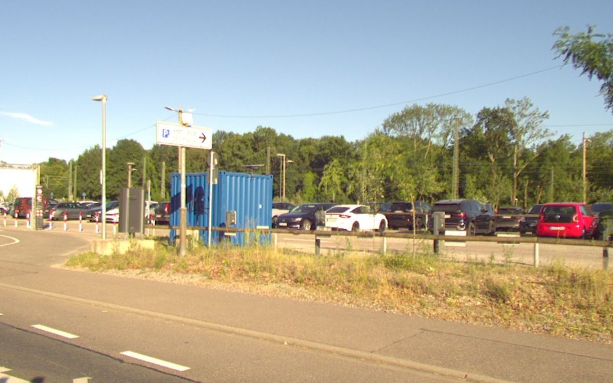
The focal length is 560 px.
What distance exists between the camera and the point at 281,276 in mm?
10638

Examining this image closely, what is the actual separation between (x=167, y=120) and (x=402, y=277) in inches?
267

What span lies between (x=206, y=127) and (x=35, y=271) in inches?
205

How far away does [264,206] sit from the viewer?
1761 cm

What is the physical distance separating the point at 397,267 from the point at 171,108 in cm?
3326

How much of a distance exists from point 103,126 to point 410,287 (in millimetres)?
10832

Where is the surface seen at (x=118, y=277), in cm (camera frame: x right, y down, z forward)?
(-394, 176, 1153)

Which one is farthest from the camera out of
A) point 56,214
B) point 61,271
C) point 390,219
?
point 56,214

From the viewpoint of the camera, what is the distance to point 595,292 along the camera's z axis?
25.8ft

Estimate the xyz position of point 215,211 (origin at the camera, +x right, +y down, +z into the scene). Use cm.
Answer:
(-267, 56, 1623)

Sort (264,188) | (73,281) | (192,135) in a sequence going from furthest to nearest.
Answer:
1. (264,188)
2. (192,135)
3. (73,281)

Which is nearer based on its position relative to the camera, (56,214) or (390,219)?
(390,219)

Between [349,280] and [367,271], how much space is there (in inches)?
13.3

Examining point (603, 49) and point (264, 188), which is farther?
point (264, 188)

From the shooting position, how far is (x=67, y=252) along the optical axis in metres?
17.6

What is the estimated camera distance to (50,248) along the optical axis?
18600 millimetres

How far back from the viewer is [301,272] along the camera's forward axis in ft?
34.8

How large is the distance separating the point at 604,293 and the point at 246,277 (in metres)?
5.89

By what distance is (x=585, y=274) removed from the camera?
8305mm

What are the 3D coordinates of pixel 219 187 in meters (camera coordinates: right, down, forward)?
(-2.59, -0.11, 16.30)

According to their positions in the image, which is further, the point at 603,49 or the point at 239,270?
the point at 239,270

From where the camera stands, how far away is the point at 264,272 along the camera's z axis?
36.3ft

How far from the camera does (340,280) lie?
9.90 meters
